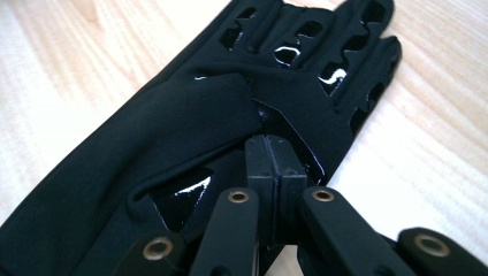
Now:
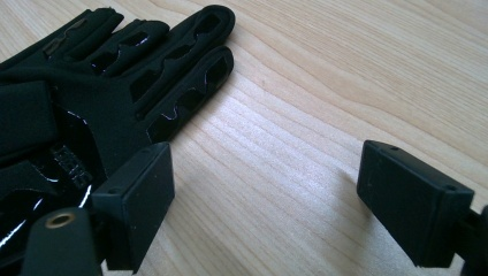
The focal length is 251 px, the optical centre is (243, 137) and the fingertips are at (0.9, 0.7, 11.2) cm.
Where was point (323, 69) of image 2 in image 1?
[470, 102]
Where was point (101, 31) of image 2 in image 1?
[270, 20]
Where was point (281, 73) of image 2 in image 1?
[423, 99]
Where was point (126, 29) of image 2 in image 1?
[288, 17]
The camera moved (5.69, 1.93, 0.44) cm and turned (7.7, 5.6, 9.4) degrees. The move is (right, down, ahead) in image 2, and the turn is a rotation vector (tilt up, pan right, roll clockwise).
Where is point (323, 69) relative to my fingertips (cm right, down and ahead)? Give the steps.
Match in image 1: (470, 102)
Lens distortion: small
Corrected for the turn = (470, 102) rotated by (-7.7, -5.6, -9.4) degrees = (420, 106)
Parallax in x = 420 - 323 = 97 px
Pixels from centre = 420 - 243 = 177 px
Depth = (focal length * move right - pixels from centre * move ahead) / parallax = (251 * 5.69 - 177 * 0.44) / 97 = (1428.19 - 77.88) / 97 = 1350.31 / 97 = 13.9 cm
Right of the camera = (x - centre x) * depth / focal length = (323 - 243) * 13.9 / 251 = 4.4 cm
Down from the camera = (y - centre y) * depth / focal length = (69 - 137) * 13.9 / 251 = -3.8 cm
From the fingertips = (right, down, depth) - fingertips = (4.4, -3.8, 13.9) - (0.9, 0.7, 11.2) = (3.5, -4.5, 2.7) cm
If I closed now, would that point be between the fingertips? no
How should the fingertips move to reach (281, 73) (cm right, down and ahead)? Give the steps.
Match in image 1: (423, 99)
Lens distortion: small
Corrected for the turn = (423, 99) rotated by (-7.7, -5.6, -9.4) degrees = (380, 109)
Parallax in x = 380 - 281 = 99 px
Pixels from centre = 380 - 243 = 137 px
Depth = (focal length * move right - pixels from centre * move ahead) / parallax = (251 * 5.69 - 137 * 0.44) / 99 = (1428.19 - 60.28) / 99 = 1367.91 / 99 = 13.8 cm
Right of the camera = (x - centre x) * depth / focal length = (281 - 243) * 13.8 / 251 = 2.1 cm
Down from the camera = (y - centre y) * depth / focal length = (73 - 137) * 13.8 / 251 = -3.5 cm
From the fingertips = (right, down, depth) - fingertips = (2.1, -3.5, 13.8) - (0.9, 0.7, 11.2) = (1.2, -4.2, 2.6) cm
If I closed now, would that point be between the fingertips? no
